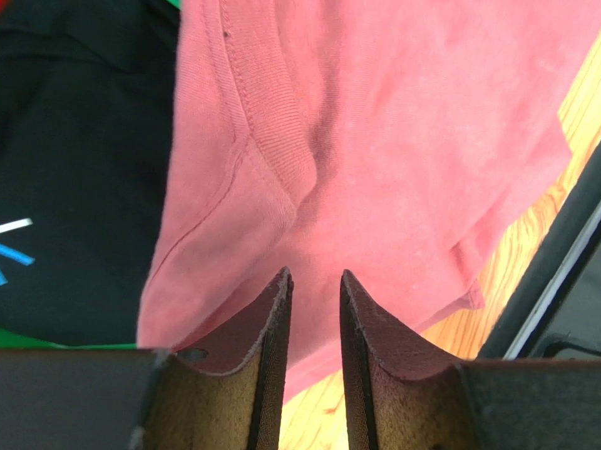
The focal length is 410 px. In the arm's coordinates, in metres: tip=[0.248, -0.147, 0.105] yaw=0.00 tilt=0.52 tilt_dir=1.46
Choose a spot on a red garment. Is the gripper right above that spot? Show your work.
Red garment: pixel (369, 141)
Where the gripper would land: (312, 248)
Offset right in the image ≈ 0.024 m
Offset up in the image ≈ 0.045 m
Image right, in the arm's axes = (cos(yaw), sin(yaw)) = (cos(0.00), sin(0.00)) = (1.000, 0.000)
Image up, in the arm's axes = (-sin(yaw), cos(yaw)) = (0.000, 1.000)
Move = offset right × image right + offset up × image up = 0.024 × (1.000, 0.000) + 0.045 × (0.000, 1.000) = (0.024, 0.045) m
Target = tip + move = (0.248, -0.147) + (0.024, 0.045) = (0.272, -0.102) m
Distance to move = √(0.024² + 0.045²) = 0.051 m
Lined up (within 0.02 m)? 0.051 ≥ 0.02, so no
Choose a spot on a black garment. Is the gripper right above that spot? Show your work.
Black garment: pixel (52, 160)
Where the gripper would land: (312, 248)
Offset right in the image ≈ -0.117 m
Offset up in the image ≈ 0.035 m
Image right, in the arm's axes = (cos(yaw), sin(yaw)) = (cos(0.00), sin(0.00)) = (1.000, 0.000)
Image up, in the arm's axes = (-sin(yaw), cos(yaw)) = (0.000, 1.000)
Move = offset right × image right + offset up × image up = -0.117 × (1.000, 0.000) + 0.035 × (0.000, 1.000) = (-0.117, 0.035) m
Target = tip + move = (0.248, -0.147) + (-0.117, 0.035) = (0.131, -0.112) m
Distance to move = √((-0.117)² + 0.035²) = 0.122 m
Lined up (within 0.02 m)? 0.122 ≥ 0.02, so no
